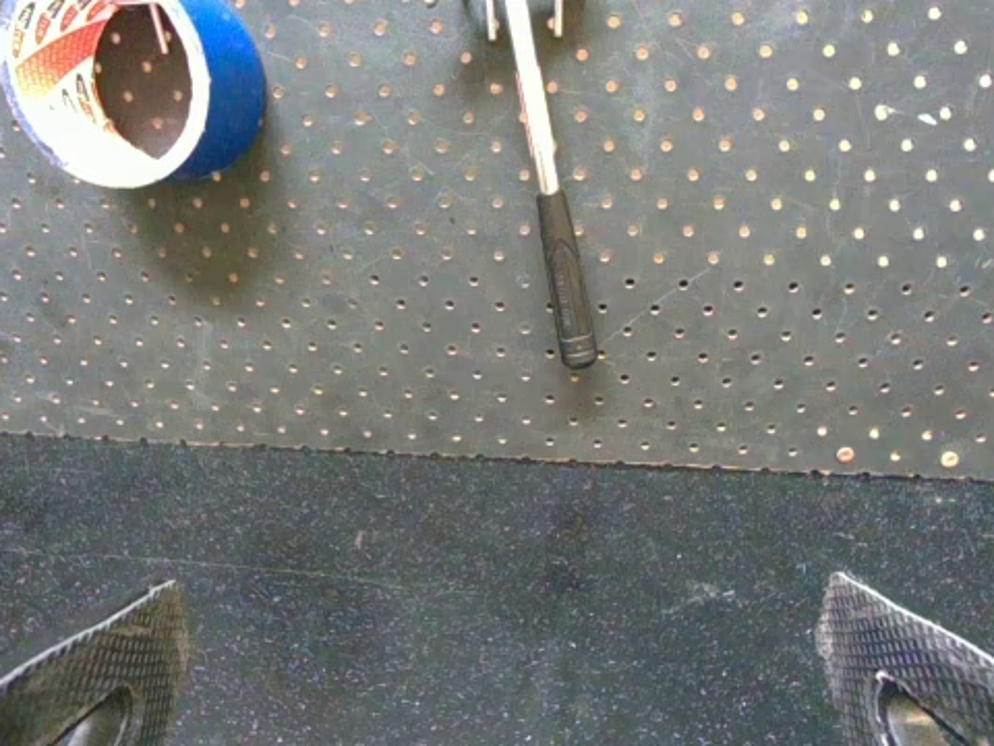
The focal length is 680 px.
<question>With 370 mm more along my pointing direction, would I still be short of the pegboard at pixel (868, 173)? Return JSON.</question>
<answer>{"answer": false}</answer>
<question>The pegboard left of the gripper? Return JSON.</question>
<answer>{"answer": false}</answer>
<question>In 3D, how far are the fingertips from the tape roll? (in mm) No need to be exact. Return JSON.</question>
<answer>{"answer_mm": 326}</answer>
